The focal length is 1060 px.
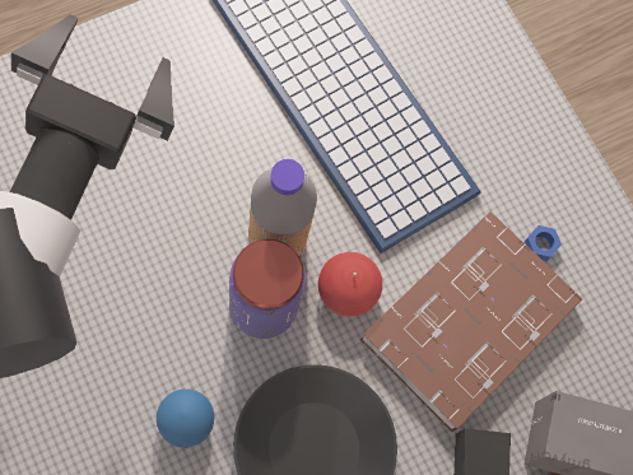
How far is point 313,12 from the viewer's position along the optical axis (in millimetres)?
1197

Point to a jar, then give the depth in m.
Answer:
(265,288), 0.976 m

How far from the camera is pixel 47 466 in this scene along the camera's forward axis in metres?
1.040

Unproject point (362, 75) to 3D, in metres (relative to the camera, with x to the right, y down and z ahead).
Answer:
(0.051, -0.179, 1.178)

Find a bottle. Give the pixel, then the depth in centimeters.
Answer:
(283, 205), 96.7 centimeters

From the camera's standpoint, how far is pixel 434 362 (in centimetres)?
107.4

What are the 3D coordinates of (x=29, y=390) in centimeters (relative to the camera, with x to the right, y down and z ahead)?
(-28.6, 15.3, 106.1)

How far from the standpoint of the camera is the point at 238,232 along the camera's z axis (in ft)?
3.699

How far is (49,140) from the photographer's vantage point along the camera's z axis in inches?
31.81

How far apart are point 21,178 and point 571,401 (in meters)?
0.557

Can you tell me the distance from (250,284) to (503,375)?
28.5 cm

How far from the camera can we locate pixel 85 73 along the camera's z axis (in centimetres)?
116.7

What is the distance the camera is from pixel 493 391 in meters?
1.072

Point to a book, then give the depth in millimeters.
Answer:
[470, 321], 1090 millimeters

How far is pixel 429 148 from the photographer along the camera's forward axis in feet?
3.792

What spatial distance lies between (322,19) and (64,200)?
0.488 metres

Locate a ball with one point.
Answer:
[185, 418]

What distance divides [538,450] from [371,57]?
457mm
